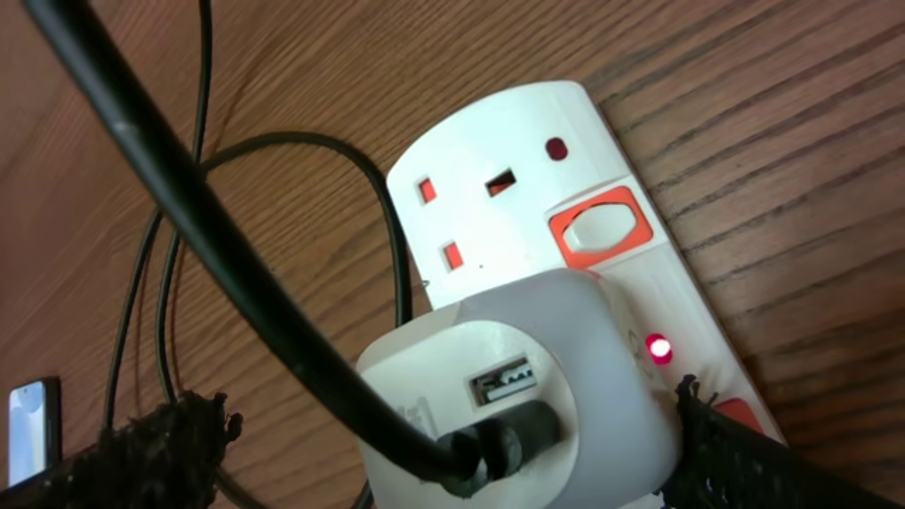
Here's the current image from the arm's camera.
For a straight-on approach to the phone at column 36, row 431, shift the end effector 12 inches left and 7 inches down.
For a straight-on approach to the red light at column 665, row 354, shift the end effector 2 inches right and 0 inches up.
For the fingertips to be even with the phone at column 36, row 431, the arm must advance 7 inches.
